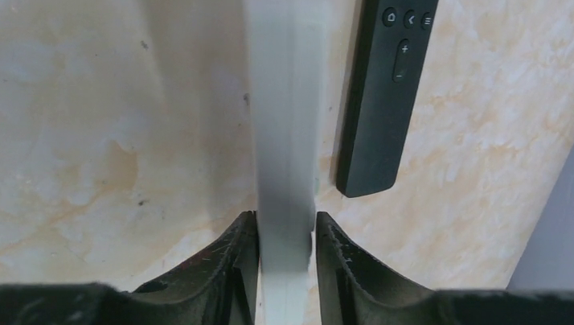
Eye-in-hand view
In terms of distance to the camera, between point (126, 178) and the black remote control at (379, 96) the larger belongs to the black remote control at (379, 96).
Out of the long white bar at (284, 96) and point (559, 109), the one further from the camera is point (559, 109).
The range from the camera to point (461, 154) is 24.9 cm.
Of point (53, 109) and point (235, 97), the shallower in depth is point (53, 109).
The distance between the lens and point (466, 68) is 21.3 cm.
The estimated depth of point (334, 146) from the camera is 18.2 cm.
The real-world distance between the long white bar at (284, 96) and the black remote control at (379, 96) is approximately 9.0 cm.
